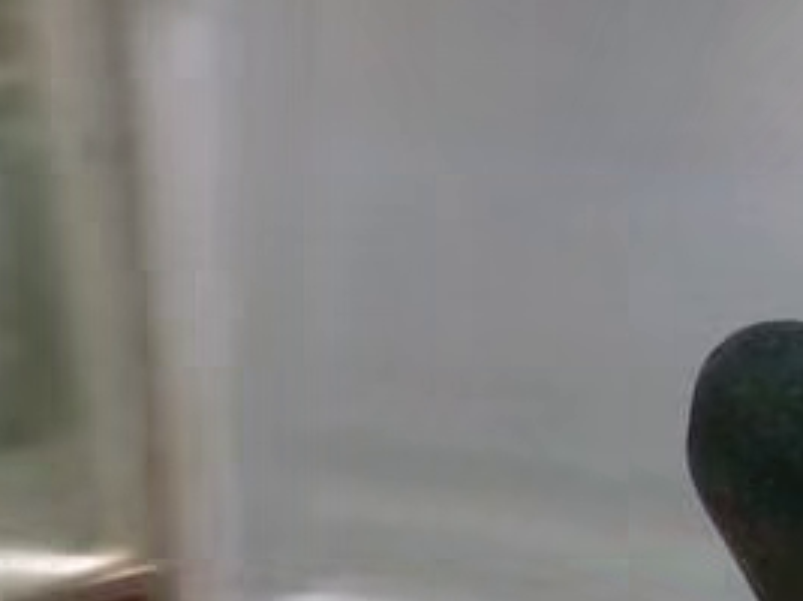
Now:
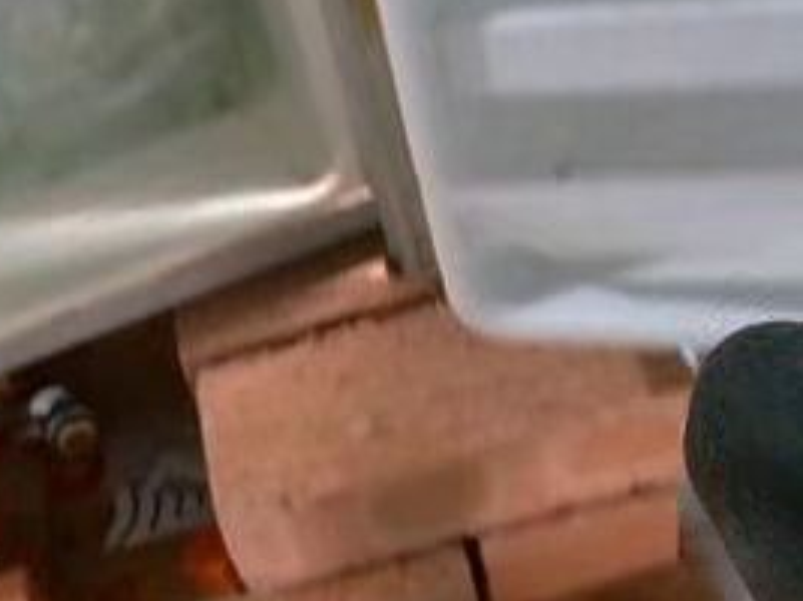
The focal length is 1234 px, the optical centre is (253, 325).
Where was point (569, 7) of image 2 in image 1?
[361, 593]
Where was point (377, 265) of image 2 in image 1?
out of view
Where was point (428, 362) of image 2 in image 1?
out of view
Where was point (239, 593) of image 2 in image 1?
out of view
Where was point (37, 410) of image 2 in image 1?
out of view
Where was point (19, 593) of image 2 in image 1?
out of view
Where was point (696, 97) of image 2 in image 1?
out of view
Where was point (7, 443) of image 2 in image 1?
out of view
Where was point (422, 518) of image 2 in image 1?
out of view
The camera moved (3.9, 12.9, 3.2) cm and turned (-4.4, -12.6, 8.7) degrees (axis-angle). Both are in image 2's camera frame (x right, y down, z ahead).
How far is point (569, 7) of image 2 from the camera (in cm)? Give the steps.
Match in image 1: (361, 593)
Lens distortion: small
With the camera's turn undone = (361, 593) rotated by (4.4, 12.6, -8.7) degrees = (674, 465)
Shift in y = 465 − 7 = 458 px
Pixels from centre = 465 − 325 = 140 px
Depth = (focal length × move down − pixels from centre × move ahead) ÷ shift = (1234 × 12.9 − 140 × 3.2) ÷ 458 = (15918.6 − 448) ÷ 458 = 15470.6 ÷ 458 = 33.8 cm
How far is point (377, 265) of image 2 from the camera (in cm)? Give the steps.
Match in image 1: out of view, so can't triangulate
Depth by eye ≈ 58.3 cm
